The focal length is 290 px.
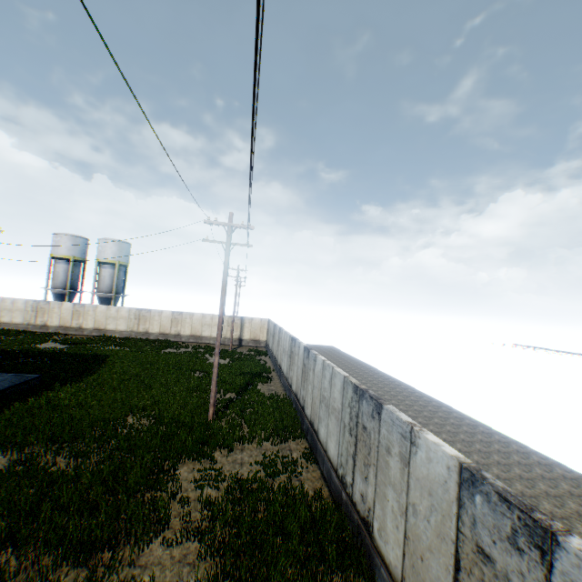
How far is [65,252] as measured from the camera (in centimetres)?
3944

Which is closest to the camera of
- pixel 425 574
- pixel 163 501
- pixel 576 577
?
pixel 576 577

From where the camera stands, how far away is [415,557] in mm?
4953

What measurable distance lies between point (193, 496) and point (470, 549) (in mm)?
7503

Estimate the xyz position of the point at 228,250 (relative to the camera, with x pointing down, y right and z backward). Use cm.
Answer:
(-191, -293, -1370)

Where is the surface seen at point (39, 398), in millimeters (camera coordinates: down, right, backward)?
(5040, -11759, -13609)

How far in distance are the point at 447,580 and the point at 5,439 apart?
13.8 meters

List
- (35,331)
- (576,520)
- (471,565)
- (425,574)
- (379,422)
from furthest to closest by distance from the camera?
(35,331) > (576,520) > (379,422) > (425,574) > (471,565)

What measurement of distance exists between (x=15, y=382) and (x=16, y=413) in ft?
11.4

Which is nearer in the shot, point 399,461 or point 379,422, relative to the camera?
point 399,461

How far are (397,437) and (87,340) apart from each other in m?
33.6

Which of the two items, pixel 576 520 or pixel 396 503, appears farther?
pixel 576 520

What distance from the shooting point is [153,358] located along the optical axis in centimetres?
2455

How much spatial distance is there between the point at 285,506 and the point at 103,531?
4253 mm

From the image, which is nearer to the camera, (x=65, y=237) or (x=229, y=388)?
(x=229, y=388)

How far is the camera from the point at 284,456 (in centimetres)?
1105

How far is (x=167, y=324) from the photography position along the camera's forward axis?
3578 centimetres

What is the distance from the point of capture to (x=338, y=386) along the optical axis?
30.9 feet

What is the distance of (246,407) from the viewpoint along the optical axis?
1551 cm

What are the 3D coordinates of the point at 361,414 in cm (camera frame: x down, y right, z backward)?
(320, 183, -756)

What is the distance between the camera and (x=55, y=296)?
39750 millimetres

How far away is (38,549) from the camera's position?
6395 millimetres

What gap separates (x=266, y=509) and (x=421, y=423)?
38.3ft
